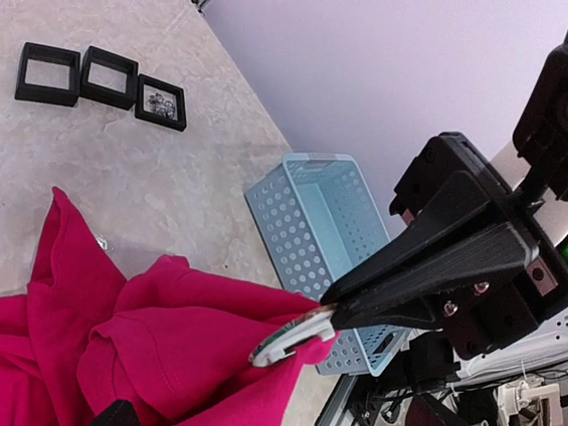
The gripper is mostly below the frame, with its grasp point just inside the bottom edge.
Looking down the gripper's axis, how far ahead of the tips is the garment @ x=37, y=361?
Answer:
8.5 cm
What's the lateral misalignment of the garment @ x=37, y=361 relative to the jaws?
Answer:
left by 16.2 cm
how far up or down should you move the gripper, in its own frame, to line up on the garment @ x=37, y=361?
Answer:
down by 7.8 cm
